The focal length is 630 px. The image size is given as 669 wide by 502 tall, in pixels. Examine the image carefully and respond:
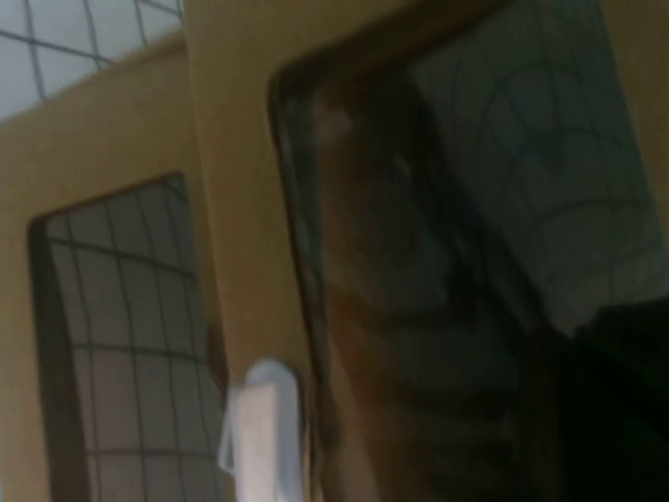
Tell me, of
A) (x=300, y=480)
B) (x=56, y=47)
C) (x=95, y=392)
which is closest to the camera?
(x=300, y=480)

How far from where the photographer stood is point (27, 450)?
0.252m

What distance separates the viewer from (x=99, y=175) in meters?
0.245

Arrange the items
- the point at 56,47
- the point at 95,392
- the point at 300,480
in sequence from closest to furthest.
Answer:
1. the point at 300,480
2. the point at 95,392
3. the point at 56,47

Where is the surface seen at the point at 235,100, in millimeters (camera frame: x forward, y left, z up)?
(213, 30, 55)

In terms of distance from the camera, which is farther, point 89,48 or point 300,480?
point 89,48

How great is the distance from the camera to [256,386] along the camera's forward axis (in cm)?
20.0

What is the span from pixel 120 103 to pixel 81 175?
33mm

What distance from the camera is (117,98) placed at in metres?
0.243

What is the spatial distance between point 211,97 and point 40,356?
12.6cm

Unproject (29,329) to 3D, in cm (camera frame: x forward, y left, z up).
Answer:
(25.7, 11.9, -2.6)

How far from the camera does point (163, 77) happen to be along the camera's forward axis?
0.764 ft

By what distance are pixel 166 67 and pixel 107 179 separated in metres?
0.048

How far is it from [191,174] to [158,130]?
2.3cm

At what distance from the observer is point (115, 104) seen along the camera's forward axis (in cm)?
24.3

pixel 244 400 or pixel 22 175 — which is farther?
pixel 22 175

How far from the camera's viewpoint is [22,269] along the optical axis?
0.260 meters

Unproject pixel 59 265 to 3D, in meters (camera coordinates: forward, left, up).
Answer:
(0.253, 0.106, 0.000)

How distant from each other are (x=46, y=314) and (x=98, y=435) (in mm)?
53

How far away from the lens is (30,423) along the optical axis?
0.830 ft

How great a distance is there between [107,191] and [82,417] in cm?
8.8

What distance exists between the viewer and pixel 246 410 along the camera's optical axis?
0.200 metres

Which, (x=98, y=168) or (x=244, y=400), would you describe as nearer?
(x=244, y=400)
